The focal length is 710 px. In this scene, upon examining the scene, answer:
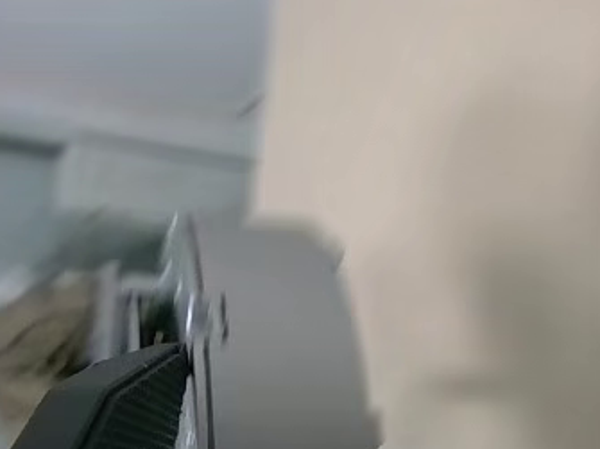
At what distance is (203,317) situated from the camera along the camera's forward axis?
0.11 metres

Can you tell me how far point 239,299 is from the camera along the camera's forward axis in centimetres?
11.1

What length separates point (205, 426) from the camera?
9.7 cm

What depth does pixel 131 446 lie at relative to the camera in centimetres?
7.8

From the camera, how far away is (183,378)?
9.9 centimetres

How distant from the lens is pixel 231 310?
4.28 inches

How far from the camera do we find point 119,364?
8.9 centimetres

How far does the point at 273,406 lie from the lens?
10.2cm

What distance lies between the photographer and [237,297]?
111mm
